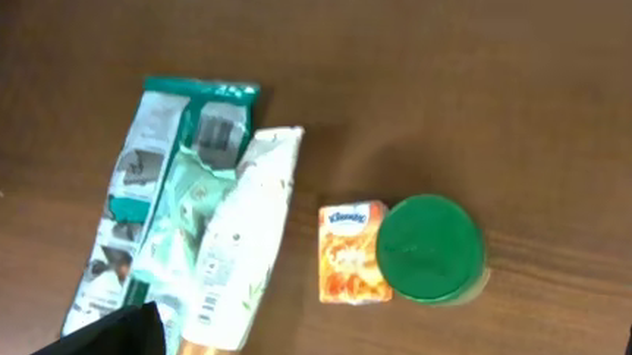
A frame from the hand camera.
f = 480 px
**How far is the orange packet from my fingertips (metres)? Round it. Number only.**
0.27

**Determine the left-right offset of the green lid from the fingertips. I need it in metres. Round it. Number only. Use signs: + is left.**
-0.03

**Determine the axial distance between the fingertips and the green lid. I need it in metres. Round it. Number only.**
0.18

